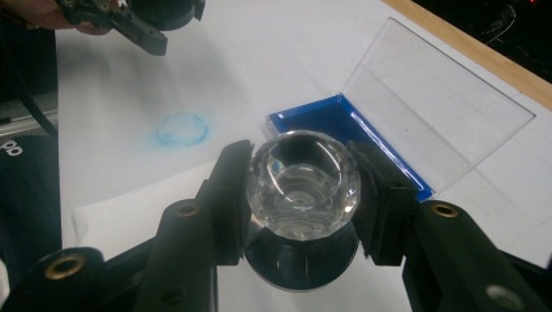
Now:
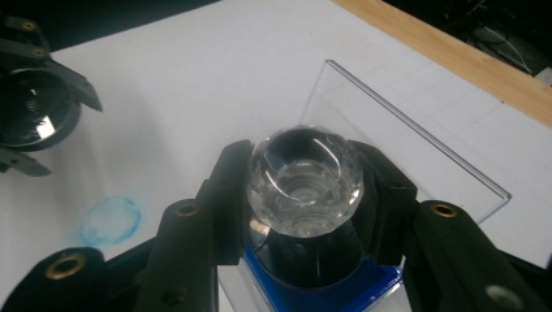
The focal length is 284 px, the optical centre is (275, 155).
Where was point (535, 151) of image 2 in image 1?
[546, 131]
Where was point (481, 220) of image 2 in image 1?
[496, 172]
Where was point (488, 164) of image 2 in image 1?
[505, 135]
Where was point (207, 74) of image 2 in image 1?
[264, 35]
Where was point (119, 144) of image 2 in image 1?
[187, 76]
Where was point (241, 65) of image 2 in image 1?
[294, 33]
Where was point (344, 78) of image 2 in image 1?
[384, 56]
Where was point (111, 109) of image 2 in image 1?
[179, 49]
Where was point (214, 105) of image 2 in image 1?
[270, 59]
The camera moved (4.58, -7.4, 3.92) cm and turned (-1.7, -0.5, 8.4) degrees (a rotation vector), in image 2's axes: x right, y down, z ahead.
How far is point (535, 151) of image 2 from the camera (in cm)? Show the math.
Same point in image 1: (546, 131)
Lens distortion: small
Without the rotation = (546, 131) rotated by (1.7, 0.5, -8.4) degrees = (545, 82)
Parallax in y = 82 − 151 = -69 px
Pixels from centre = 82 − 155 = -73 px
Depth = (focal length × move down − pixels from centre × move ahead) ÷ parallax = (284 × (-7.4) − (-73) × 3.92) ÷ (-69) = (-2101.6 − (-286.16)) ÷ (-69) = -1815.44 ÷ (-69) = 26.3 cm
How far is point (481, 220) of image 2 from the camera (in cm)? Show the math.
Same point in image 1: (496, 172)
Lens distortion: small
Without the rotation = (496, 172) rotated by (1.7, 0.5, -8.4) degrees = (500, 131)
Parallax in y = 131 − 220 = -89 px
Pixels from centre = 131 − 155 = -24 px
Depth = (focal length × move down − pixels from centre × move ahead) ÷ parallax = (284 × (-7.4) − (-24) × 3.92) ÷ (-89) = (-2101.6 − (-94.08)) ÷ (-89) = -2007.52 ÷ (-89) = 22.6 cm
